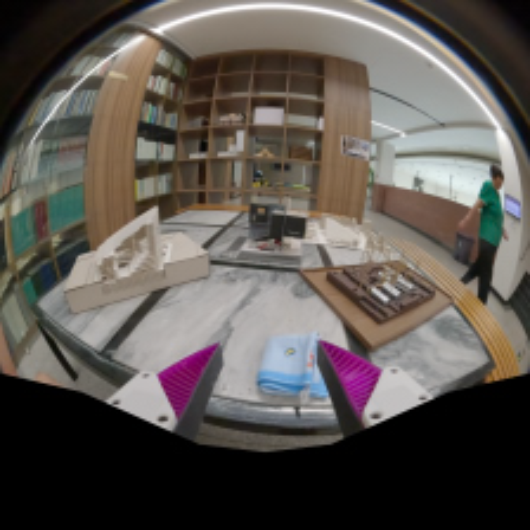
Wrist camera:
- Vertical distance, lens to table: 36 cm
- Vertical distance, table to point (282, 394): 0 cm
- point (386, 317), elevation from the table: 2 cm
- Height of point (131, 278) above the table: 7 cm
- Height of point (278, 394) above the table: 0 cm
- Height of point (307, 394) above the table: 2 cm
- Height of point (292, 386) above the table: 3 cm
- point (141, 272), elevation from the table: 8 cm
